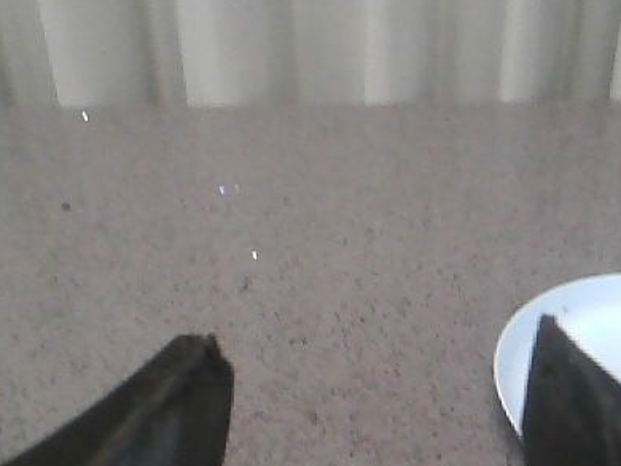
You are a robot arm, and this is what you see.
<question>I'd like the distance from the camera to the surface at (405, 465). [cm] A rough figure will do.</question>
<answer>36 centimeters</answer>
<question>Give me the depth of the surface at (115, 118). [cm] A rough figure will do.</question>
<answer>75 centimeters</answer>
<question>Is the surface at (462, 242) nearer to the point the photo was taken from than the surface at (147, 0)? Answer yes or no.</question>
<answer>Yes</answer>
<question>How far away does the surface at (234, 272) sit from the point where this was shot (cm)? A rough figure will do.</question>
<answer>51 centimeters</answer>
<question>How far away from the viewer does the surface at (566, 434) sit (cm)? A rough figure will do.</question>
<answer>10 centimeters</answer>
